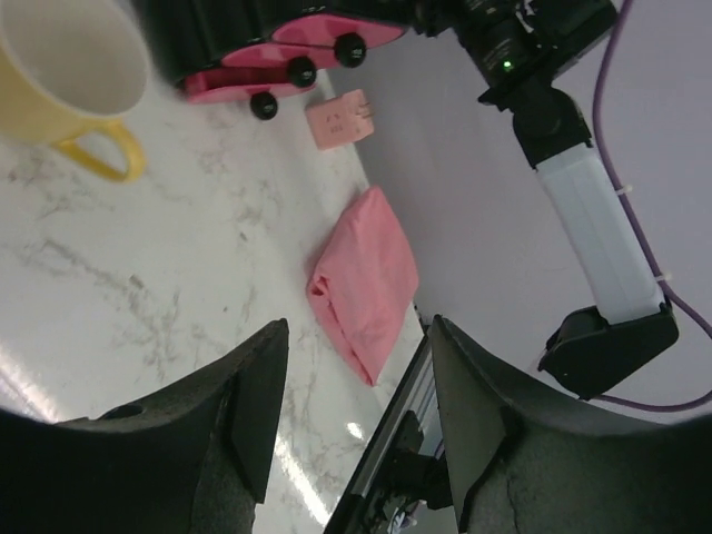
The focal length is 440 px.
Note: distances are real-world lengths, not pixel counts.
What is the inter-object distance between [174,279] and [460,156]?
1.545ft

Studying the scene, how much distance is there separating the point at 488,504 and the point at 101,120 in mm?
279

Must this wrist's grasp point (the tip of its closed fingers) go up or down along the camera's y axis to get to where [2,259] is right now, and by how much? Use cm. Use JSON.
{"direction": "up", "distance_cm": 2.5}

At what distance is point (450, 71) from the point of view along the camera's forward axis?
0.62 m

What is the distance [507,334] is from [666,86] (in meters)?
0.47

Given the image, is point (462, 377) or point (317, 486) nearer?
point (462, 377)

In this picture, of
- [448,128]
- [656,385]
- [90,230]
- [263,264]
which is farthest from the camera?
[656,385]

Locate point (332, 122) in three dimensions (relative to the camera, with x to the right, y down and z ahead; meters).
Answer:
(-0.040, -0.190, 0.567)

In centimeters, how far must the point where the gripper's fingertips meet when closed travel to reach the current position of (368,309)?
47.3

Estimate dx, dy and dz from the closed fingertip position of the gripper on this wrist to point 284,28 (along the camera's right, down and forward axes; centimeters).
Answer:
(-5.7, -19.8, 17.4)

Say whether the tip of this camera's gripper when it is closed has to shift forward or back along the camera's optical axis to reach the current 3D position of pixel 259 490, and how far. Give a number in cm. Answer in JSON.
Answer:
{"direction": "back", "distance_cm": 4.1}

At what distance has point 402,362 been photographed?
2.429 feet

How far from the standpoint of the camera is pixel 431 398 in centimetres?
81.1

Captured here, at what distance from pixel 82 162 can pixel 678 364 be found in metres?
0.84

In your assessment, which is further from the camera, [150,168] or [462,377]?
[150,168]

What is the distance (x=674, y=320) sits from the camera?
397mm

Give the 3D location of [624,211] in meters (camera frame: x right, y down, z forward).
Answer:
(0.250, -0.054, 0.412)

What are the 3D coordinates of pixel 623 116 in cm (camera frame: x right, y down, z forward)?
(33.8, -19.7, 55.8)

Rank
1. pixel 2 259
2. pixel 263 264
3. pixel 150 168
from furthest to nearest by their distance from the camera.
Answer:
1. pixel 263 264
2. pixel 150 168
3. pixel 2 259

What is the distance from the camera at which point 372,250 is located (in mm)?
634

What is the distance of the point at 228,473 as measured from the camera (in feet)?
0.28

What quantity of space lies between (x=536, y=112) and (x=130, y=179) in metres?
0.35

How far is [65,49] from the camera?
26.8cm

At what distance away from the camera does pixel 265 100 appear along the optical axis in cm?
45.0

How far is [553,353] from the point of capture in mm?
460

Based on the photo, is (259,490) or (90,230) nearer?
(259,490)

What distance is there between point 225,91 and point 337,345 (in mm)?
337
